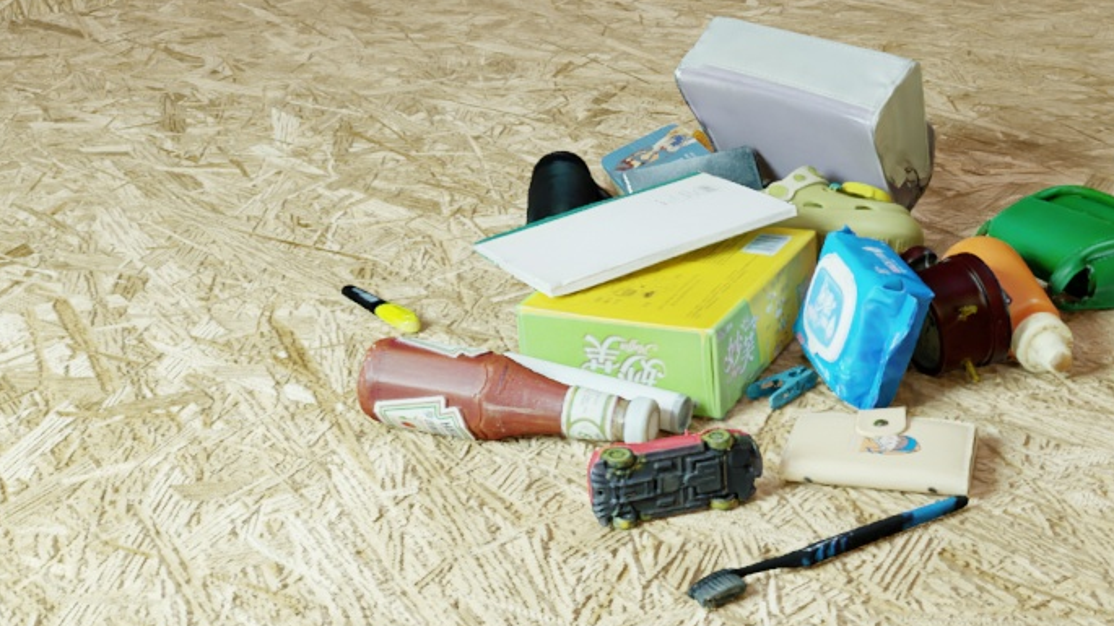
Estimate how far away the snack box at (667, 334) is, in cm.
110.9
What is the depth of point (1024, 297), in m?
1.047
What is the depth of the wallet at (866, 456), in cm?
93.5
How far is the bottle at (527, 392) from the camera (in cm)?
99.6
